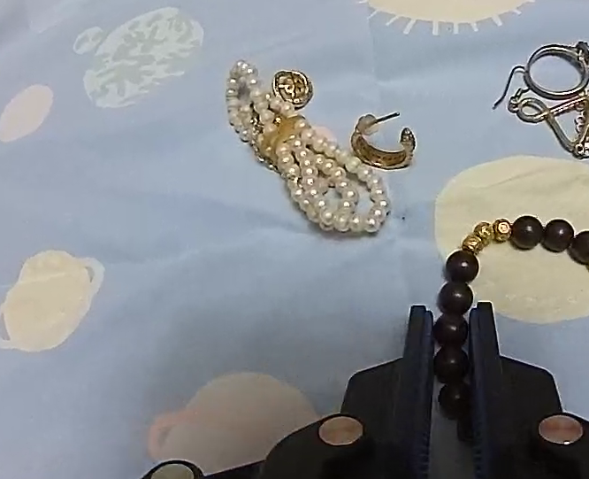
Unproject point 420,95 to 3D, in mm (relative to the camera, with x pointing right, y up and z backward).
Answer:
(37, 43, -157)

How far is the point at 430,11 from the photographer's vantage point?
0.172 m

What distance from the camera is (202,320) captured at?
0.142m

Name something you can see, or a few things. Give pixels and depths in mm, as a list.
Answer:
- tablecloth [99,303]: 152 mm

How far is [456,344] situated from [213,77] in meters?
0.119

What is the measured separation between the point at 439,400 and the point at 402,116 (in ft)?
0.268

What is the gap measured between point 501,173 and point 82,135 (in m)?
0.141

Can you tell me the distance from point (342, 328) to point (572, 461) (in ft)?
0.233

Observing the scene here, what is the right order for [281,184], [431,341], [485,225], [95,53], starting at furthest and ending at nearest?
[95,53], [281,184], [485,225], [431,341]

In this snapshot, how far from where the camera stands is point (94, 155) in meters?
0.179

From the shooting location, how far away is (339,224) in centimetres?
14.0

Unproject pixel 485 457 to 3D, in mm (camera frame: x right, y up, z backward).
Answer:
(27, -34, -75)

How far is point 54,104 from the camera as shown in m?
0.197

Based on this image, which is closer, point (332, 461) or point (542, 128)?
point (332, 461)

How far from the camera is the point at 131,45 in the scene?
0.660ft

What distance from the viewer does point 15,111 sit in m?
0.203

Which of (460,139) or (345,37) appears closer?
(460,139)

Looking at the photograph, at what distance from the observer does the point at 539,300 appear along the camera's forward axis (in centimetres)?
12.1
